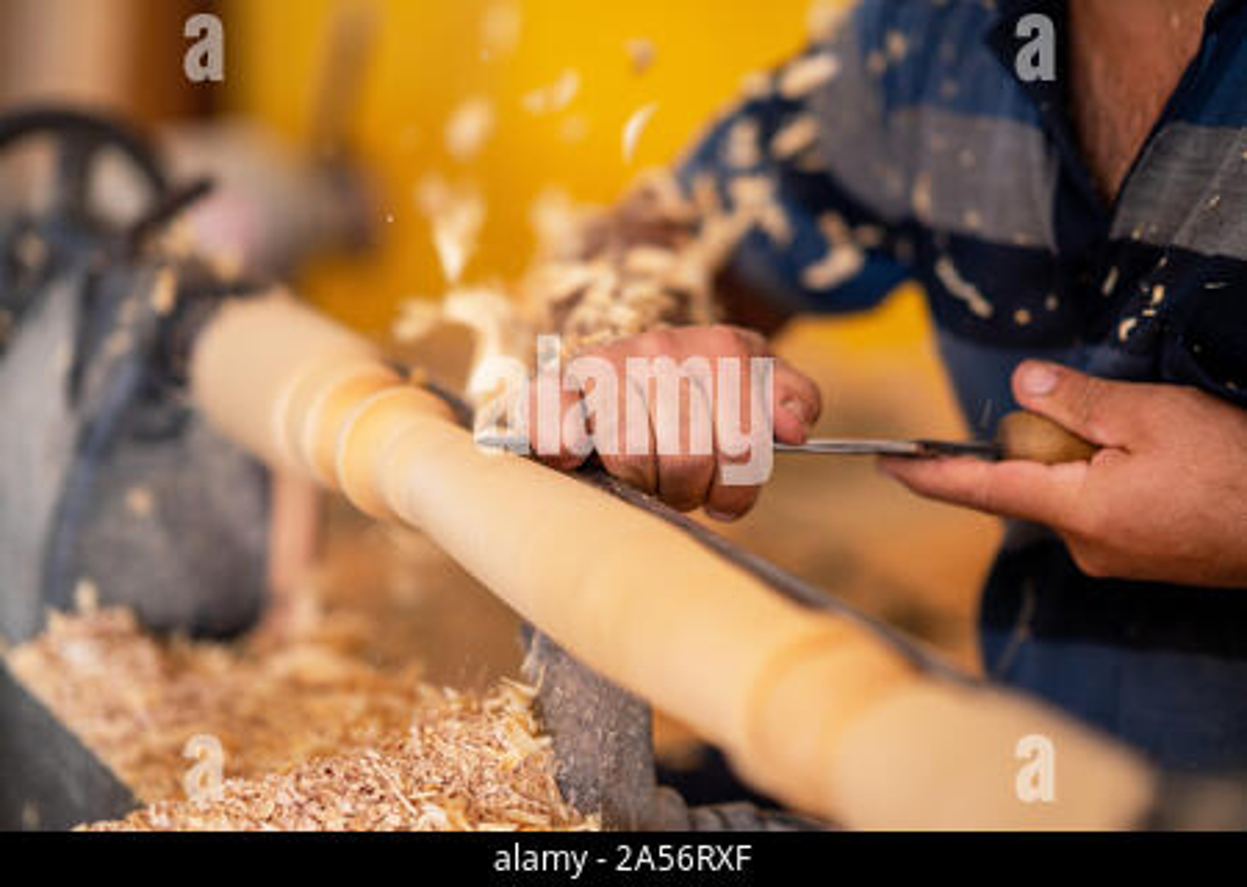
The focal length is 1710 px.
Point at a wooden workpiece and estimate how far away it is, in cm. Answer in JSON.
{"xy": [658, 602], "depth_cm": 73.7}
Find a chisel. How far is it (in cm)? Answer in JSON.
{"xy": [1004, 444], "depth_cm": 94.3}
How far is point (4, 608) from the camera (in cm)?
122.2
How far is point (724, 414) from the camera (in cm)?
88.8
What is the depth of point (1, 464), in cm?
125.0
